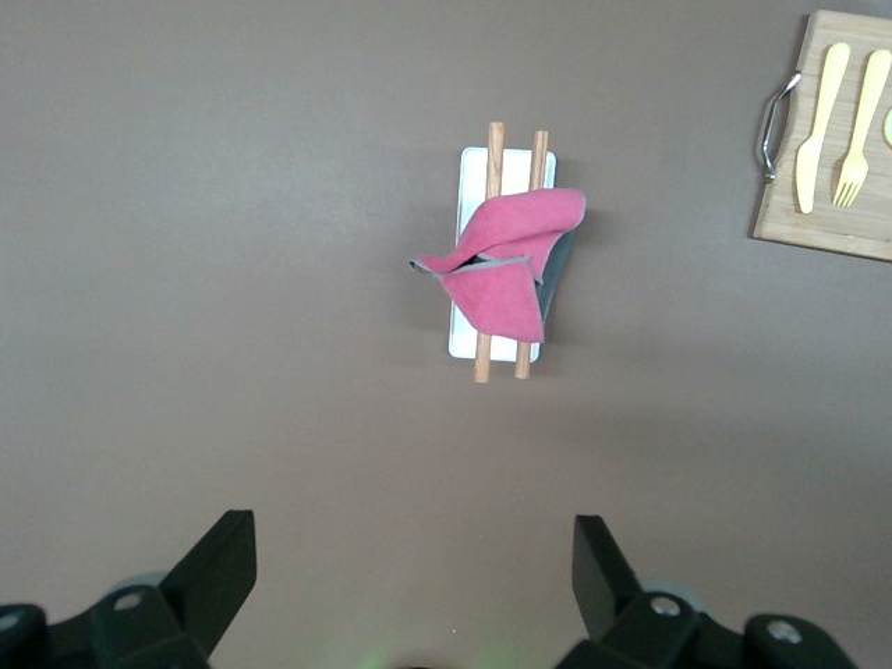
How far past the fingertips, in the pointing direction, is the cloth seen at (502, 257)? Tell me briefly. About 35.0cm.
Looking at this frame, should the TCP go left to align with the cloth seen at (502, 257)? nope
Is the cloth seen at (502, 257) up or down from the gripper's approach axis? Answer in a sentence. It's up in the gripper's frame.
